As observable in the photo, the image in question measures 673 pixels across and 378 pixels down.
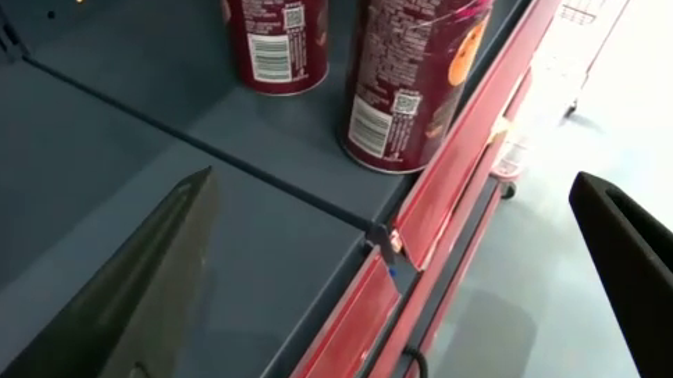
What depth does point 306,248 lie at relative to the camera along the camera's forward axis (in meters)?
0.244

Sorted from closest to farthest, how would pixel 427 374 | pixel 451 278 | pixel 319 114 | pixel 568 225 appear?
1. pixel 319 114
2. pixel 427 374
3. pixel 451 278
4. pixel 568 225

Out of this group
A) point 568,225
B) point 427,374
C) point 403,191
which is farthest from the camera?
point 568,225

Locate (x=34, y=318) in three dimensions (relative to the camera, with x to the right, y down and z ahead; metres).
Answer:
(-0.143, 0.062, 0.225)

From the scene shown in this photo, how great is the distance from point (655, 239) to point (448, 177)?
20.7 cm

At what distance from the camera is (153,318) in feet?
0.287

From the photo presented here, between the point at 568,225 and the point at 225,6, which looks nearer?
the point at 225,6

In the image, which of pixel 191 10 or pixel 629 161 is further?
pixel 629 161

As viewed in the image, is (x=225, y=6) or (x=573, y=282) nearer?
(x=225, y=6)

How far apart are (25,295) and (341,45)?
262 mm

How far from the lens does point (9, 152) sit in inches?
11.59

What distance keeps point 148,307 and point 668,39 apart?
2.486 meters

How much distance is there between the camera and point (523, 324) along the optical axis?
1.190 meters

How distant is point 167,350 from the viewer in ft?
0.304

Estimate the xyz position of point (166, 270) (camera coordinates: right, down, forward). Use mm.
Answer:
(-34, 16, 93)

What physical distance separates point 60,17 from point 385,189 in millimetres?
289

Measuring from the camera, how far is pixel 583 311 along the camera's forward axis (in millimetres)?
1220

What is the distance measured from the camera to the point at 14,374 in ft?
0.232

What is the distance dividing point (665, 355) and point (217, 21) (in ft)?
1.261

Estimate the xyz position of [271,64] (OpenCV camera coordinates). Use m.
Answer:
(-0.041, -0.080, 0.304)

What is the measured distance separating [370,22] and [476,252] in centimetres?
120.4

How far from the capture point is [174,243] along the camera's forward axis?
9.7 cm

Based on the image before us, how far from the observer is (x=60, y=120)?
0.313 meters
